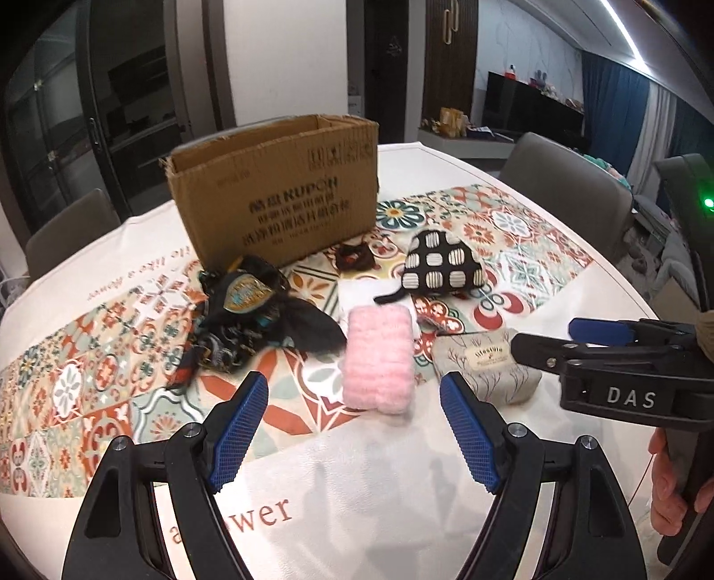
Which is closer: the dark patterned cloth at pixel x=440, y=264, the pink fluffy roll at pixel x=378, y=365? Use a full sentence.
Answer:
Between the dark patterned cloth at pixel x=440, y=264 and the pink fluffy roll at pixel x=378, y=365, the one closer to the camera is the pink fluffy roll.
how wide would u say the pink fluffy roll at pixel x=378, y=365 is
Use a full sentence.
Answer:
For the pink fluffy roll at pixel x=378, y=365, the width is 5.1 centimetres.
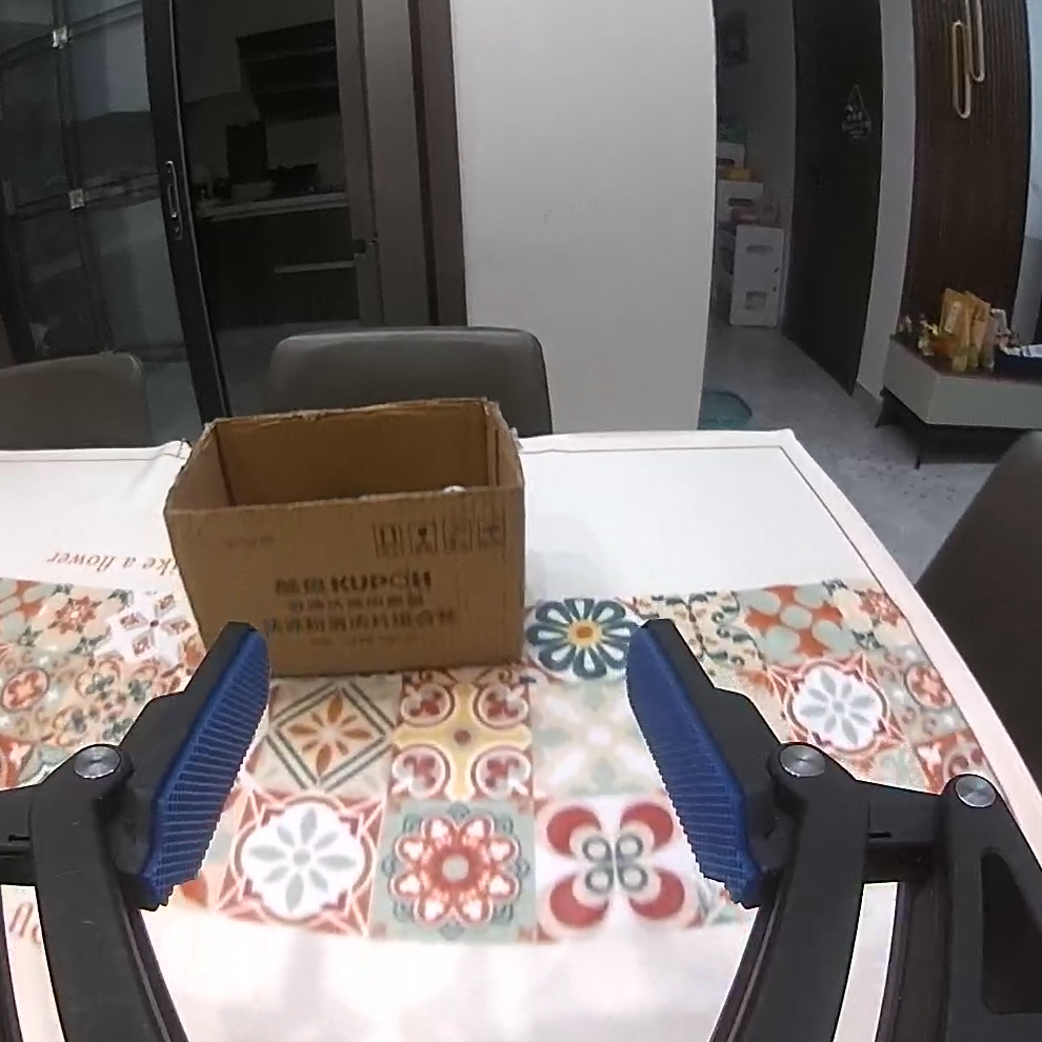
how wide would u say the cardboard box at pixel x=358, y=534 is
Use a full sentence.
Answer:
For the cardboard box at pixel x=358, y=534, the width is 22.7 centimetres.
